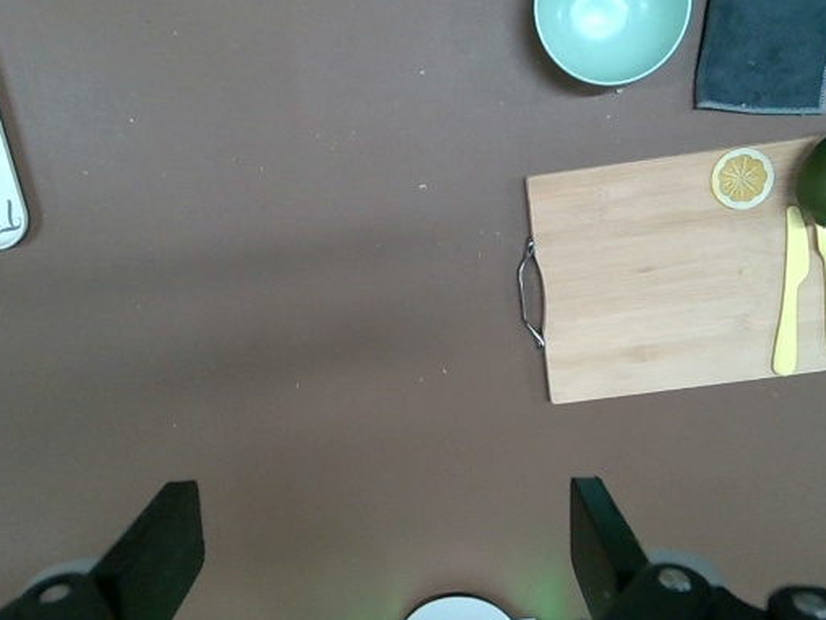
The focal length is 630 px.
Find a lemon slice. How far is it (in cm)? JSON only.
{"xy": [744, 176], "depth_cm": 59.9}
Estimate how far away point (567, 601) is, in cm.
71.3
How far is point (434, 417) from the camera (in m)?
0.67
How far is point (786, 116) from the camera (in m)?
0.60
